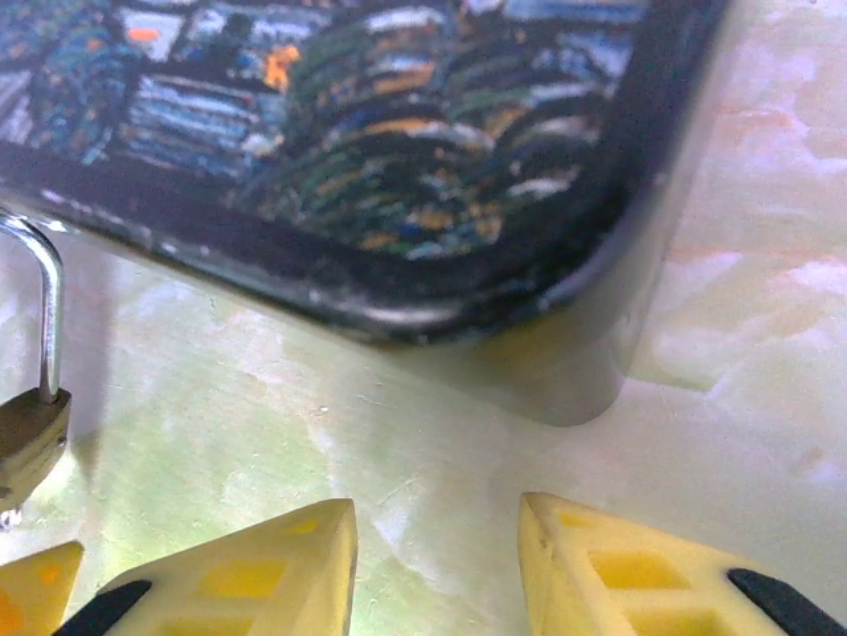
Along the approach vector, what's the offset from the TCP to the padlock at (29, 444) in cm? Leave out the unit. 3
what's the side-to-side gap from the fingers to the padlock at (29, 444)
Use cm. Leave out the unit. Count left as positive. 10
